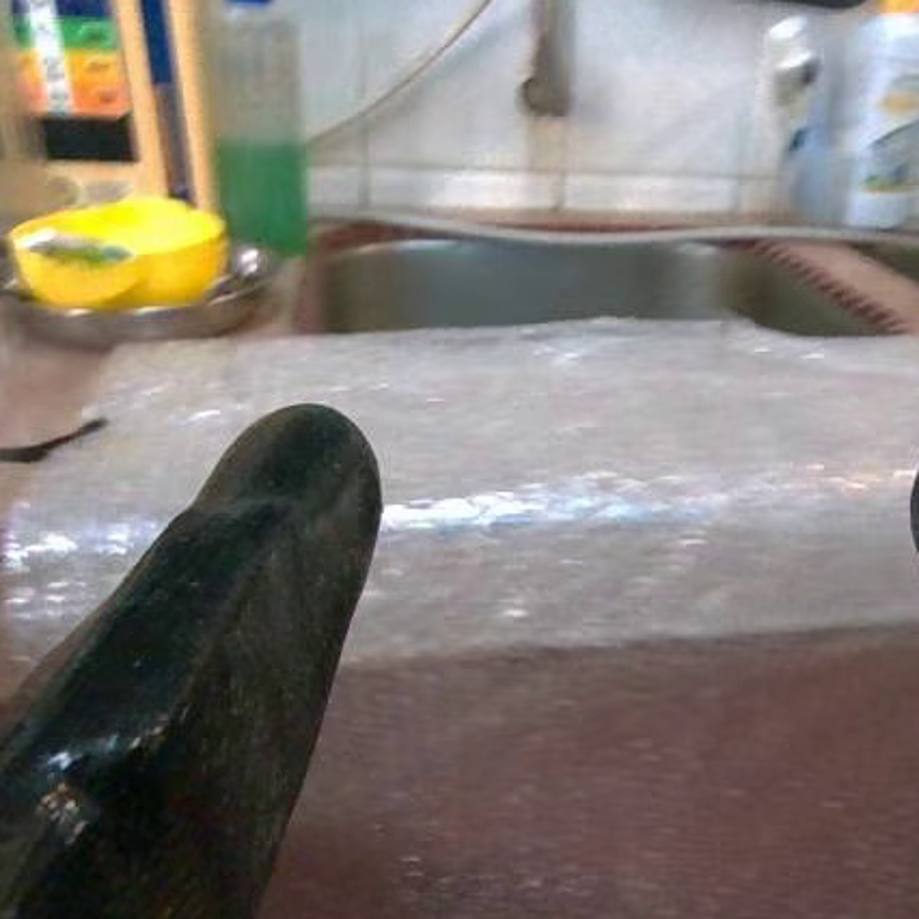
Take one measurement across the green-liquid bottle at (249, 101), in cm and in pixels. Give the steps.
Actual span ≈ 5.7 cm
Opposite edges: (217, 104), (301, 98)
Apparent span = sqrt((301 - 217)^2 + (104 - 98)^2) = 84 px
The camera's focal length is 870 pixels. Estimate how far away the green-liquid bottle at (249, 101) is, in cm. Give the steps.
Depth = focal length * actual span / apparent span = 870 * 5.7 / 84 = 59.0 cm
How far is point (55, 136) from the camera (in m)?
0.592
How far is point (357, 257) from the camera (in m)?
0.743
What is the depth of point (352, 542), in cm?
9.5
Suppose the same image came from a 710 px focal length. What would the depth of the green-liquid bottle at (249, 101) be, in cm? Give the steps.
Depth = focal length * actual span / apparent span = 710 * 5.7 / 84 = 48.2 cm
